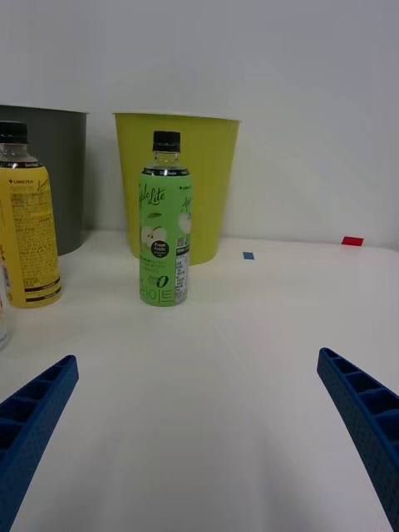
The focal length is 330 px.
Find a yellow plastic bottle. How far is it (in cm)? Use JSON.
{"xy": [28, 228], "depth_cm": 35.5}
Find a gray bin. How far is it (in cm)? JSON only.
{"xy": [58, 179], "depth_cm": 50.6}
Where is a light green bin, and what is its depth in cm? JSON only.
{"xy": [207, 183], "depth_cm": 49.8}
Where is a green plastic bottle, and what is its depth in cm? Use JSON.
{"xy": [165, 224], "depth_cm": 36.9}
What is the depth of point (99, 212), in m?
0.69
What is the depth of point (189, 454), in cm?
23.0
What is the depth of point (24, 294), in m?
0.38
